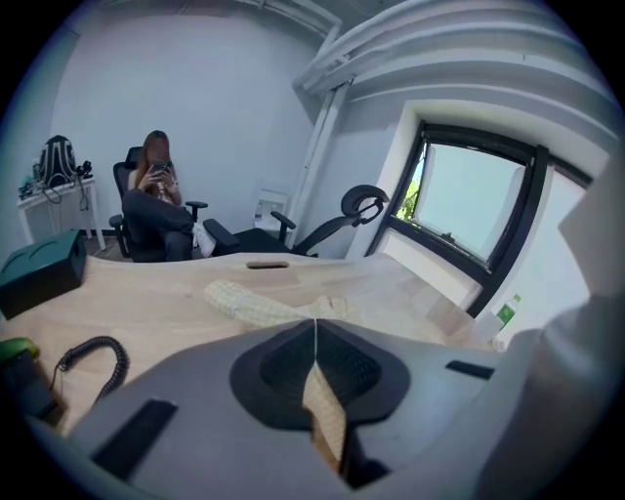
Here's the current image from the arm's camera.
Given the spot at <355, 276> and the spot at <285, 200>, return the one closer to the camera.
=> spot at <355, 276>
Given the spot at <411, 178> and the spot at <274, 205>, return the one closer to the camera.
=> spot at <411, 178>
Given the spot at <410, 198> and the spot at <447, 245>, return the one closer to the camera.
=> spot at <447, 245>
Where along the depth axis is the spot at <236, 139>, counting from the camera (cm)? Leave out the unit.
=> 112.2
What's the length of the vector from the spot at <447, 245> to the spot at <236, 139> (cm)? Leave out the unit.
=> 193.9
